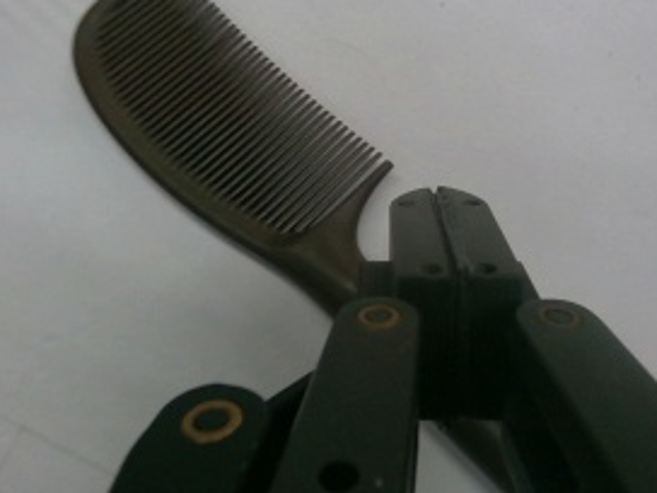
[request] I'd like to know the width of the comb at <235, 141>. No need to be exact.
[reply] Approximately 5 centimetres
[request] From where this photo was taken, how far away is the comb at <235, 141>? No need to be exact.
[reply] Approximately 16 centimetres
